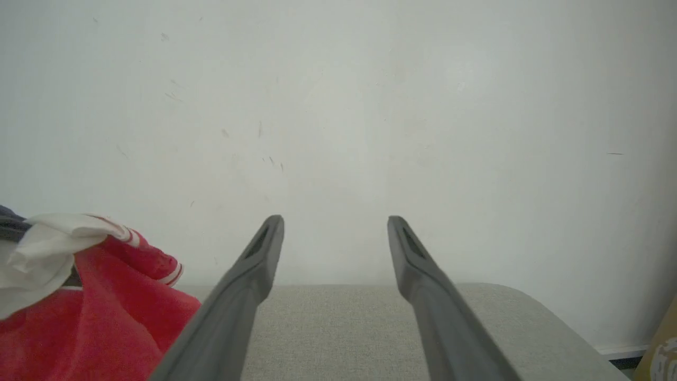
How far does the point at (83, 207) sit from the pale wall near (338, 105)? Use inches. Answer: 21.2 inches
i need the depth for the pale wall near (338, 105)
Use inches. Answer: 17.6 inches
So how far away from us is the point at (121, 202) in this picture? Use inches. Answer: 19.6 inches
From the camera's point of view, which is nearer: the point at (584, 362) or the point at (138, 15)? Answer: the point at (584, 362)
Guess how far the point at (49, 180) is from the lens. Use inches. Answer: 19.1 inches
What's the depth of the point at (83, 207) in this frame? Use inches. Answer: 19.8 inches
Between the point at (49, 180) and the point at (442, 115), what's the distance? Use inches. Answer: 29.6 inches
